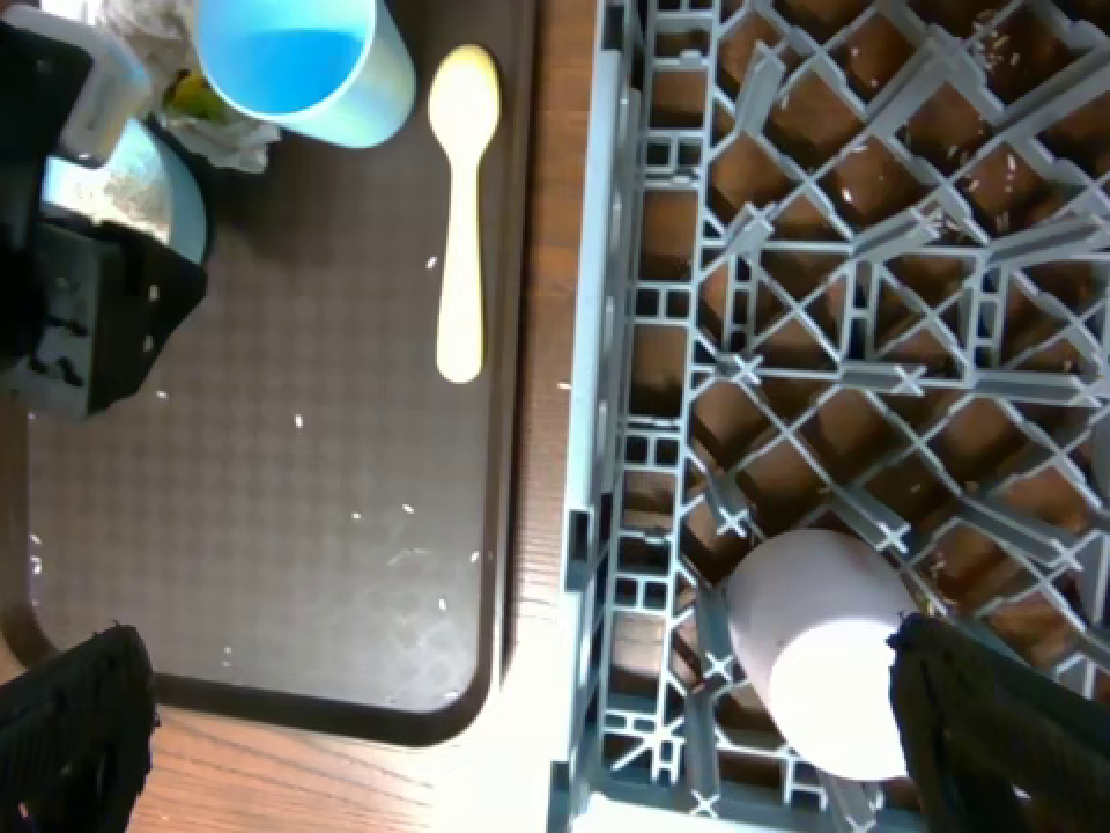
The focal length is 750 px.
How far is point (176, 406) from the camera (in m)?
0.407
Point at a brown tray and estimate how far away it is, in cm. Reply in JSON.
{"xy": [248, 531], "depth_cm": 40.4}
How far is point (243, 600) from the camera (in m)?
0.409
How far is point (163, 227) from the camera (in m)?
0.366
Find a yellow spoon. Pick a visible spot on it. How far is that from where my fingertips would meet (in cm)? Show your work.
Where the fingertips would meet: pixel (504, 688), depth: about 9.5 cm
Yellow spoon: pixel (463, 105), depth: about 35.5 cm
Forward = object depth - fingertip depth = 35.5 - 9.5 = 26.0 cm
Right of the fingertips: about -2.0 cm
Down from the fingertips: about -18.1 cm
Straight-line distance = sqrt(forward^2 + right^2 + down^2) = sqrt(26.0^2 + (-2.0)^2 + (-18.1)^2) = 31.7 cm
